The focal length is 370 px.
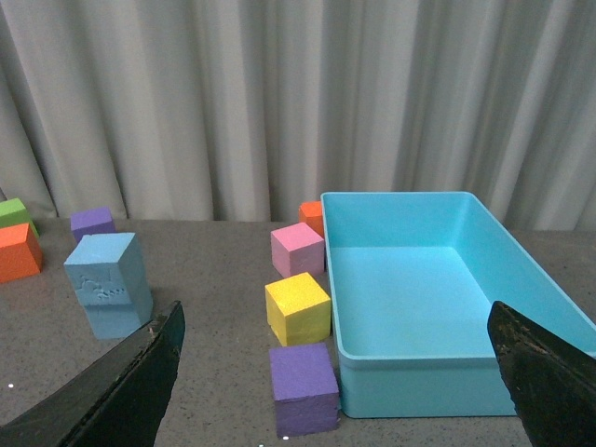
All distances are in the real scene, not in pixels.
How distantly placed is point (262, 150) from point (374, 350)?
39.9cm

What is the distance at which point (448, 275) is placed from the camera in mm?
568

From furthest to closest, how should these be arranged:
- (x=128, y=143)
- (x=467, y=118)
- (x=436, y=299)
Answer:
(x=128, y=143) → (x=467, y=118) → (x=436, y=299)

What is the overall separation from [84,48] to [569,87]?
2.596ft

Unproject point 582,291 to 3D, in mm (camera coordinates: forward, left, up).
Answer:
(543, -419, -93)

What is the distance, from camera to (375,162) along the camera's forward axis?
0.681 meters

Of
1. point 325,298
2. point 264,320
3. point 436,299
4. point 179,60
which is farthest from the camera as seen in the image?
point 179,60

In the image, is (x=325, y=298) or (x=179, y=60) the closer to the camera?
(x=325, y=298)

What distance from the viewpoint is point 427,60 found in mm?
609

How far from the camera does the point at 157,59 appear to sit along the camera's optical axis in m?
0.563

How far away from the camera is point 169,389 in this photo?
9.0 cm

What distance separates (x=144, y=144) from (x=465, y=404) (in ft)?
2.002

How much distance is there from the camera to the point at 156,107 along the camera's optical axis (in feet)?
1.965

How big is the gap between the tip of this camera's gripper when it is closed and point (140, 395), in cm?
4.9

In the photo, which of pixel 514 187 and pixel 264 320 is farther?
pixel 514 187

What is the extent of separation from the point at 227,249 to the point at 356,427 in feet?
1.194

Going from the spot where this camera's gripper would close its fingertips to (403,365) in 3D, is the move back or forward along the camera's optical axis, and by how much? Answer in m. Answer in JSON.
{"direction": "forward", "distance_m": 0.217}

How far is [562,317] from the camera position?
372 mm

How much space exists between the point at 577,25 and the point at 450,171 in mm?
279

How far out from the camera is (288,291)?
1.445 feet

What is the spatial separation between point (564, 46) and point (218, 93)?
552 mm

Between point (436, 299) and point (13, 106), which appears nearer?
point (436, 299)

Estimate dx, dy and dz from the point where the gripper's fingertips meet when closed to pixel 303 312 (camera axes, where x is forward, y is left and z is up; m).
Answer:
(0.319, 0.003, -0.073)

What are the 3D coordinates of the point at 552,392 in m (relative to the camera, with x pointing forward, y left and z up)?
(0.077, -0.053, -0.035)

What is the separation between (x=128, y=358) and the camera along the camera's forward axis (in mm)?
75

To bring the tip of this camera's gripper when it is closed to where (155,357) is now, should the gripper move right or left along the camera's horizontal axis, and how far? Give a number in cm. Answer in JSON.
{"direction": "left", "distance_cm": 3.9}

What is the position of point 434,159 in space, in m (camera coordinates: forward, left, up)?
(0.697, -0.256, 0.129)
